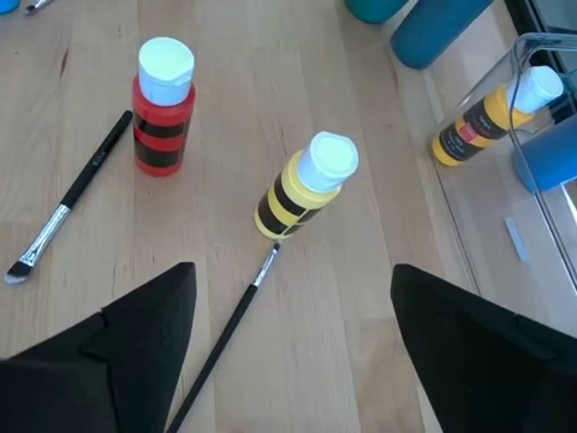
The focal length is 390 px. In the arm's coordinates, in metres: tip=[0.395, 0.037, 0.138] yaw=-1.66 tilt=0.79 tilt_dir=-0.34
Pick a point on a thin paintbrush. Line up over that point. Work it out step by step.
Thin paintbrush: pixel (221, 344)
Where the gripper would land: (219, 333)
Error right in the picture ≈ 0.002 m
Error up in the picture ≈ -0.007 m
Picture right, in the arm's axes = (cos(yaw), sin(yaw)) = (cos(-1.66), sin(-1.66)) = (-0.089, -0.996)
Picture up, in the arm's axes = (-sin(yaw), cos(yaw)) = (0.996, -0.089)
Move = error right · picture right + error up · picture up = 0.002 · (-0.089, -0.996) + (-0.007) · (0.996, -0.089) = (-0.007, -0.001) m
Target = tip + move = (0.395, 0.037) + (-0.007, -0.001) = (0.388, 0.036) m
Distance to move = √((-0.007)² + (-0.001)²) = 0.007 m
Lined up to begin with (within 0.02 m)? 0.007 < 0.02, so yes
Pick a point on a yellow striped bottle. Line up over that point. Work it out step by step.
Yellow striped bottle: pixel (304, 181)
Where the gripper would land: (219, 333)
Error right in the picture ≈ 0.031 m
Error up in the picture ≈ 0.072 m
Picture right, in the arm's axes = (cos(yaw), sin(yaw)) = (cos(-1.66), sin(-1.66)) = (-0.089, -0.996)
Picture up, in the arm's axes = (-sin(yaw), cos(yaw)) = (0.996, -0.089)
Move = error right · picture right + error up · picture up = 0.031 · (-0.089, -0.996) + 0.072 · (0.996, -0.089) = (0.069, -0.037) m
Target = tip + move = (0.395, 0.037) + (0.069, -0.037) = (0.464, 0.000) m
Distance to move = √(0.069² + (-0.037)²) = 0.078 m
Lined up to begin with (within 0.02 m)? 0.078 ≥ 0.02, so no
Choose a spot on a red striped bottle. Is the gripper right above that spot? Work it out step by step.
Red striped bottle: pixel (164, 108)
Where the gripper would land: (219, 333)
Error right in the picture ≈ -0.047 m
Error up in the picture ≈ 0.105 m
Picture right, in the arm's axes = (cos(yaw), sin(yaw)) = (cos(-1.66), sin(-1.66)) = (-0.089, -0.996)
Picture up, in the arm's axes = (-sin(yaw), cos(yaw)) = (0.996, -0.089)
Move = error right · picture right + error up · picture up = -0.047 · (-0.089, -0.996) + 0.105 · (0.996, -0.089) = (0.109, 0.037) m
Target = tip + move = (0.395, 0.037) + (0.109, 0.037) = (0.504, 0.074) m
Distance to move = √(0.109² + 0.037²) = 0.115 m
Lined up (within 0.02 m)? 0.115 ≥ 0.02, so no
